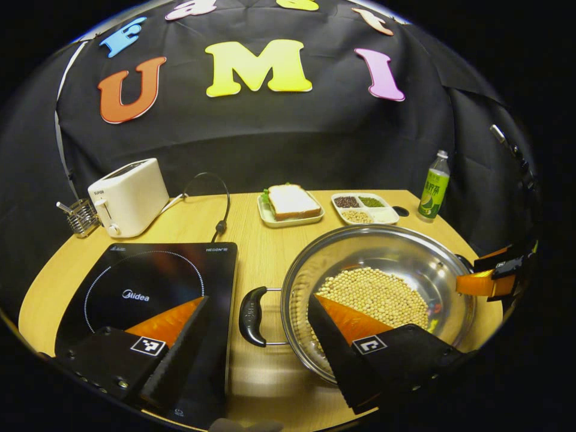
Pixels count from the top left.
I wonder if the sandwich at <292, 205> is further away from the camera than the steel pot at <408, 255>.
Yes.
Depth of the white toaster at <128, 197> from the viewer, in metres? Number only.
0.304
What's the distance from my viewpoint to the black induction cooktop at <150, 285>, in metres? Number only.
0.192
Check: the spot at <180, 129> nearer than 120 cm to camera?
Yes.
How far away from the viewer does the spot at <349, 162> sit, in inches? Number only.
25.3
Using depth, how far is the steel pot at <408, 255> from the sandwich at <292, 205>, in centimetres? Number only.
26.7
